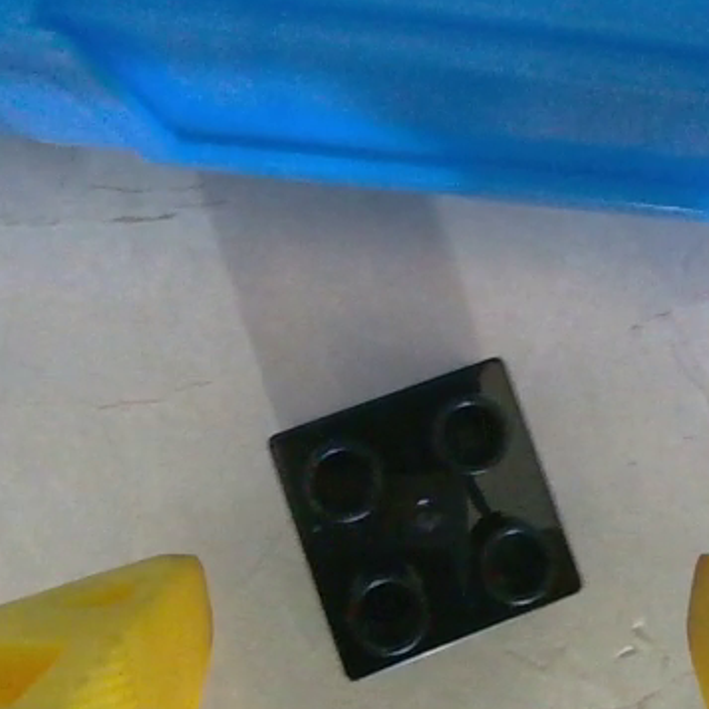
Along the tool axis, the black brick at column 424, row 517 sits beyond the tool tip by 0.6 centimeters.
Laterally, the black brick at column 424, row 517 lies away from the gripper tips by 0.3 centimeters to the left.
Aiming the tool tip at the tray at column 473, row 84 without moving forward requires 0.2 centimeters to the right and 5.9 centimeters up.
